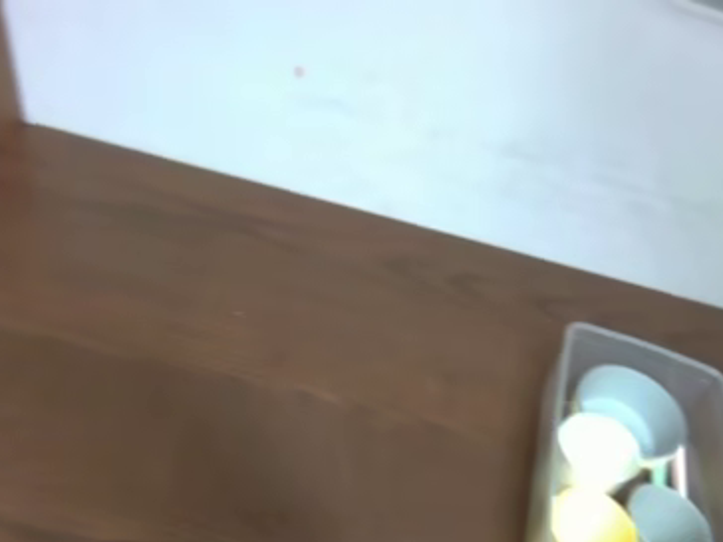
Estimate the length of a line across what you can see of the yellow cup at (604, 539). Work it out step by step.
Real size ~ 6.8 cm
Endpoints: (555, 539), (636, 539)
Size in pixels = 636 - 555 = 81 px
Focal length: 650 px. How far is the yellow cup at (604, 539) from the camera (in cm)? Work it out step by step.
Depth = focal length * real size / size in pixels = 650 * 6.8 / 81 = 54.6 cm
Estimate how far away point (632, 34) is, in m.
0.704
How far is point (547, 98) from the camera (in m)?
0.760
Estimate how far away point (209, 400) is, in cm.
63.8
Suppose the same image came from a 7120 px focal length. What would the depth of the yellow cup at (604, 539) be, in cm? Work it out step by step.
Depth = focal length * real size / size in pixels = 7120 * 6.8 / 81 = 597.7 cm
